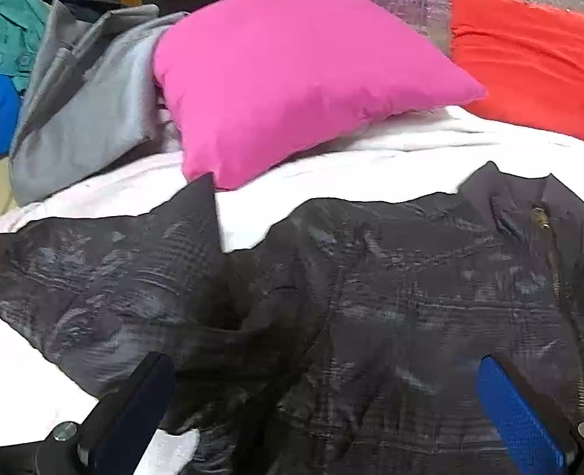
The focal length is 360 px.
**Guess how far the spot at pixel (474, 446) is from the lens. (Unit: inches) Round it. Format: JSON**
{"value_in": 6}

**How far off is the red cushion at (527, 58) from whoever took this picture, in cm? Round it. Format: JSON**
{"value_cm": 57}

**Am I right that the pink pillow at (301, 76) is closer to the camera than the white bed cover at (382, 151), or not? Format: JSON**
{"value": true}

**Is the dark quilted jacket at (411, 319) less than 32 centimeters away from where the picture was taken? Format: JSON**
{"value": true}

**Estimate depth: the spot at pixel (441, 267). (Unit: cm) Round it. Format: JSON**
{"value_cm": 26}

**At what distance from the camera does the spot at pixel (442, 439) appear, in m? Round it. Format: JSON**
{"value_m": 0.16}

